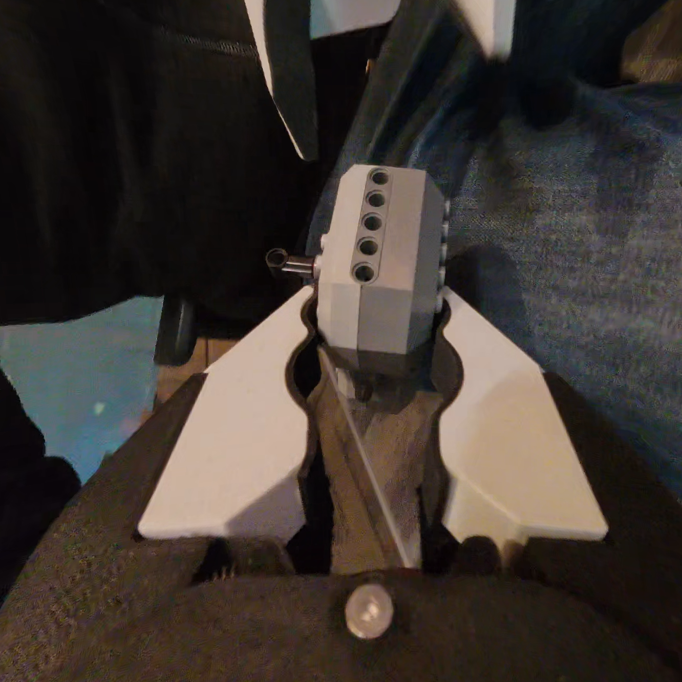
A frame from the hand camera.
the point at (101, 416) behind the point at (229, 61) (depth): 1894 mm.
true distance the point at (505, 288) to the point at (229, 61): 189 mm.
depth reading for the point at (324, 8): 138 mm.
